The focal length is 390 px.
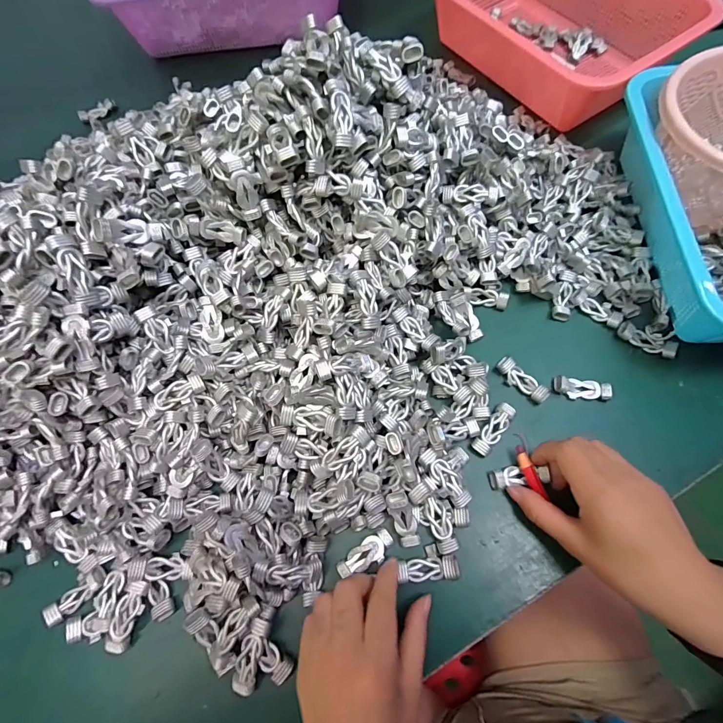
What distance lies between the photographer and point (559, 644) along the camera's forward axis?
1.205 feet

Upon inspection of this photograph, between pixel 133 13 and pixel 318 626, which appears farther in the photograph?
pixel 133 13

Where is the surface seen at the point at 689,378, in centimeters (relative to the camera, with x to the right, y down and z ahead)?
(26.4, 1.4, 31.4)

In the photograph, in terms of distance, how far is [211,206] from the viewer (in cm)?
30.3

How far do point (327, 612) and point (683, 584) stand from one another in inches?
8.03

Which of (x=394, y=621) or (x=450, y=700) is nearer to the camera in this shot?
(x=394, y=621)

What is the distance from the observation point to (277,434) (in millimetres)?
283

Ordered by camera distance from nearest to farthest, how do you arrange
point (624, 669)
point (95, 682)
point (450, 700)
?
point (95, 682), point (624, 669), point (450, 700)

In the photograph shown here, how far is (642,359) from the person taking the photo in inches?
12.71

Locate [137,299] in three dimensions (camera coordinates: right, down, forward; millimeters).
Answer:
(-180, -50, 312)

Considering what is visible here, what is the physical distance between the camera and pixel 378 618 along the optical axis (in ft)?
0.745

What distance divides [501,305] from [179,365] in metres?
0.268

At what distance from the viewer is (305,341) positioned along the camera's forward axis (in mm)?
291

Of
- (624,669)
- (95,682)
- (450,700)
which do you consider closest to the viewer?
(95,682)

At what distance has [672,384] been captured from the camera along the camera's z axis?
0.314m

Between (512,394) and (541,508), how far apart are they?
0.091 meters

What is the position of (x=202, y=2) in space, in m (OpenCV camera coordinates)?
(-0.192, -0.433, 0.470)

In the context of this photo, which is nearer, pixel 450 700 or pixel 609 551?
pixel 609 551

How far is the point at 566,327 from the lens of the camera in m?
0.338

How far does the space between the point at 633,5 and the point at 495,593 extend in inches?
23.76

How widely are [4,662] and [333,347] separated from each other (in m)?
0.316

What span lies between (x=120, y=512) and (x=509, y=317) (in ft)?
1.145

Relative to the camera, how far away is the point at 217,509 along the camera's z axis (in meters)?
0.288
